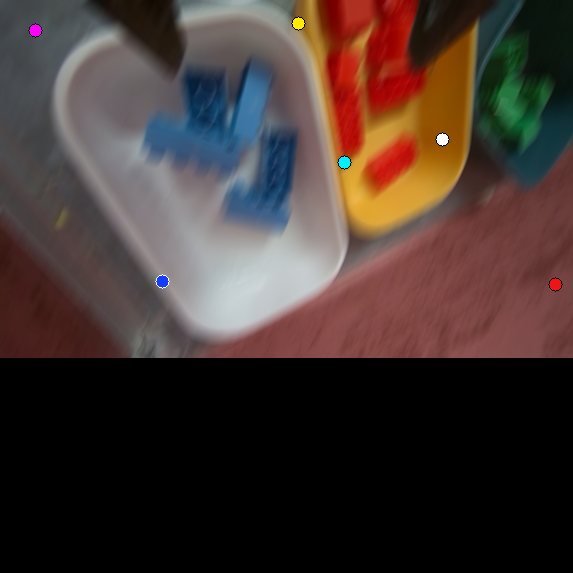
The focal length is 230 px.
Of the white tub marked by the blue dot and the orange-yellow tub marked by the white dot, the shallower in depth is the white tub.
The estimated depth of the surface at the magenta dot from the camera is 0.174 meters.
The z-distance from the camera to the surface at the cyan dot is 0.279 meters.
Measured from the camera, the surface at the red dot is 0.262 meters away.
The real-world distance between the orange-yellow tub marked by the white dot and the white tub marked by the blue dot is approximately 0.321 meters.
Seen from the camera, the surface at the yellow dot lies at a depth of 0.187 meters.
